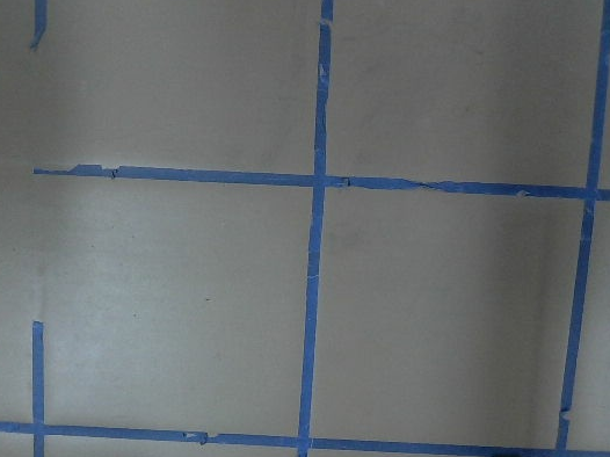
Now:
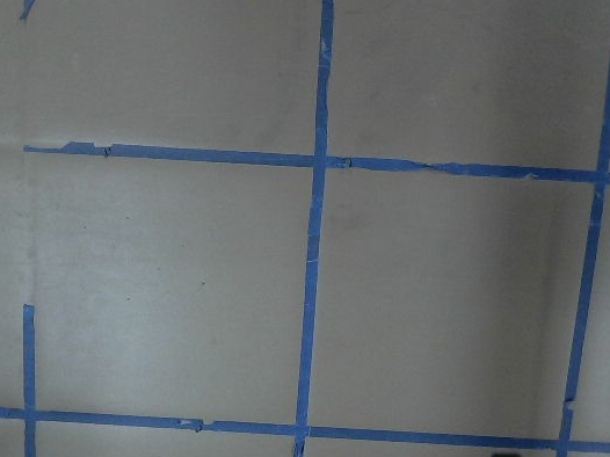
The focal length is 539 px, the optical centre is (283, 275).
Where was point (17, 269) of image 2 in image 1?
[27, 287]
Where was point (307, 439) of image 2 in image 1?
[310, 450]
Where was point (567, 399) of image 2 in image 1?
[563, 409]
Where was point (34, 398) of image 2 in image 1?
[42, 413]
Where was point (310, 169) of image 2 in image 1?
[310, 189]
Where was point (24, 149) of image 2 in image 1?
[34, 171]
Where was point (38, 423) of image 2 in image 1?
[47, 438]
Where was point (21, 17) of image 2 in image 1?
[31, 47]
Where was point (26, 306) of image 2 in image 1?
[35, 323]
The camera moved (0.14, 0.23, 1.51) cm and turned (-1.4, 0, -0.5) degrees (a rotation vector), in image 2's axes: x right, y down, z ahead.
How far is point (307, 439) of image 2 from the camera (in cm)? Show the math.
Match in image 1: (310, 450)
Lens distortion: small
Without the rotation = (310, 450) rotated by (1.4, 0, 0.5) degrees = (308, 436)
Shift in y = 436 − 439 = -3 px, too small to triangulate
Estimated depth ≈ 49.2 cm
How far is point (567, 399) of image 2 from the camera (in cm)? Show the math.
Match in image 1: (563, 409)
Lens distortion: small
Without the rotation = (563, 409) rotated by (1.4, 0, 0.5) degrees = (560, 398)
Shift in x = 560 − 567 = -7 px, too small to triangulate
Estimated depth ≈ 48.5 cm
